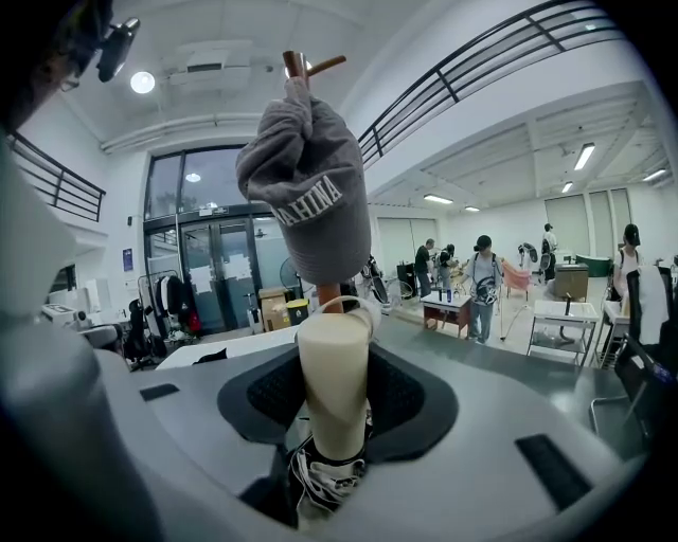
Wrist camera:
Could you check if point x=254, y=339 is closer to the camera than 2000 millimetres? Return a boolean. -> true
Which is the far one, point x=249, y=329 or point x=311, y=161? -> Point x=249, y=329 is further away.
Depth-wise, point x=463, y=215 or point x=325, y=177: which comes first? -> Point x=325, y=177 is closer to the camera.
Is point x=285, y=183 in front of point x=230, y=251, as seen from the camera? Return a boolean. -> true
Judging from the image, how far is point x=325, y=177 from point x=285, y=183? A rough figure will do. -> That's roughly 34 millimetres.
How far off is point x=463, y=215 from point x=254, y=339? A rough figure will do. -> I'd say 6261 millimetres.
